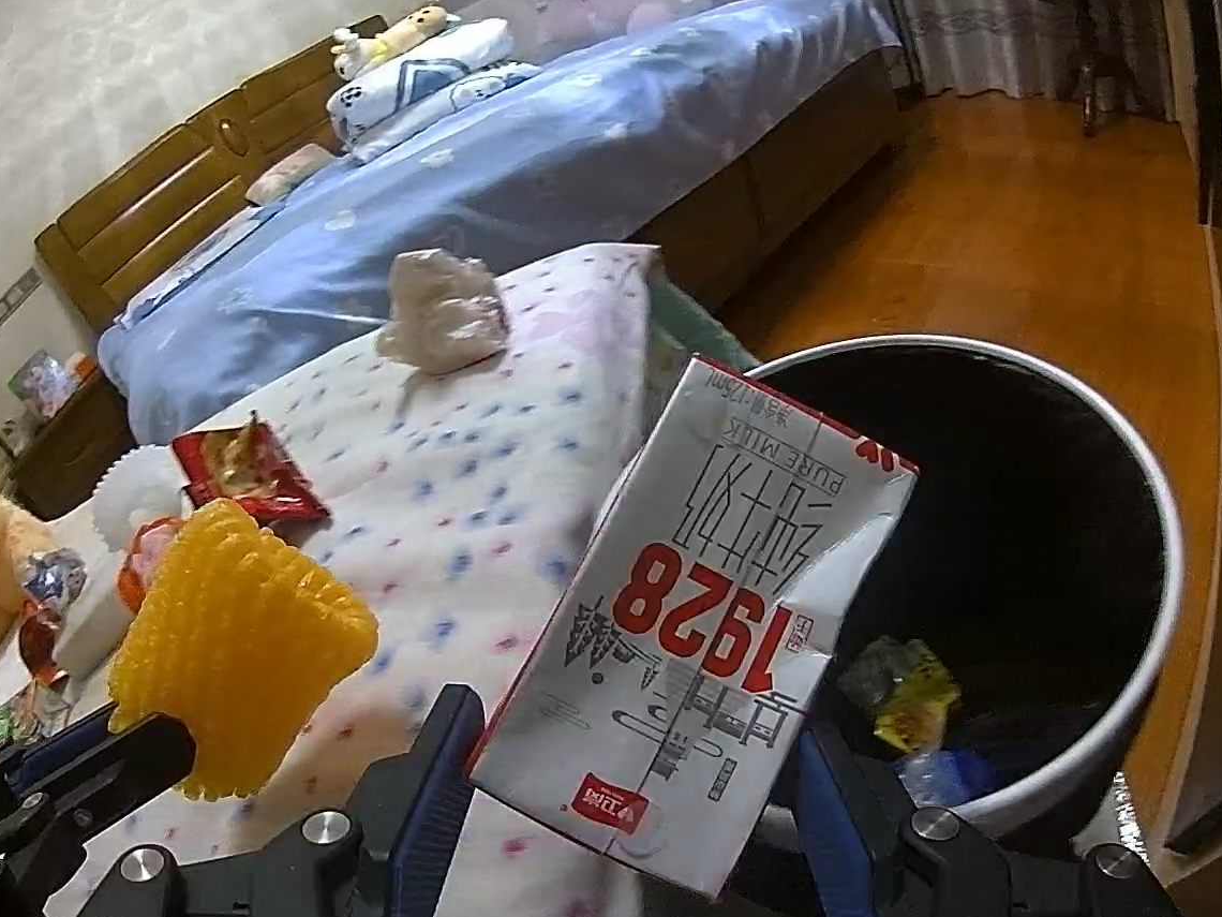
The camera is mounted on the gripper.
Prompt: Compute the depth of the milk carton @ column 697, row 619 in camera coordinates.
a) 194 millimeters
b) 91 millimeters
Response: b

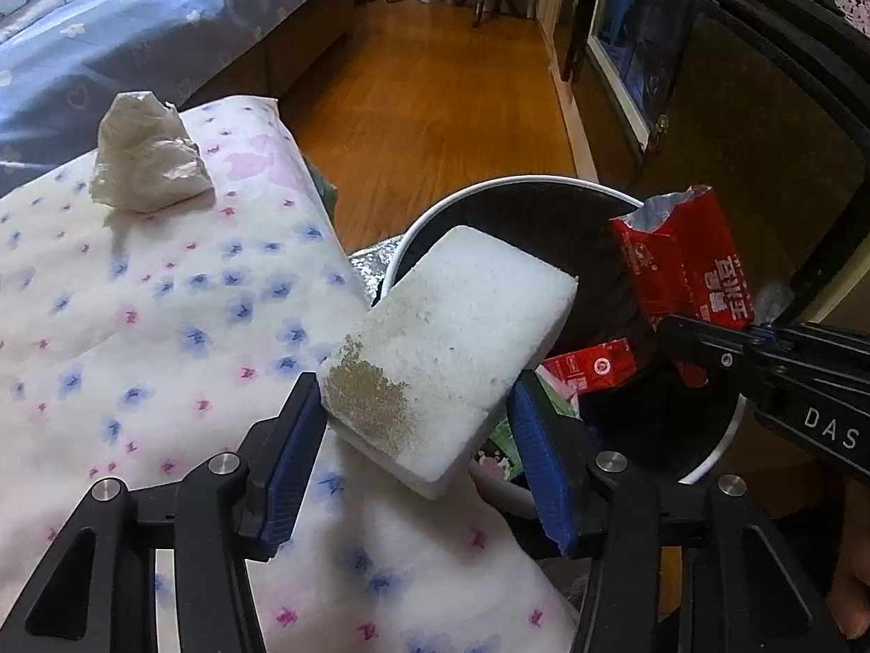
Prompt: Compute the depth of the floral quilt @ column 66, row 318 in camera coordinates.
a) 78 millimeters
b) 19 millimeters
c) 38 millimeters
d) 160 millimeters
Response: d

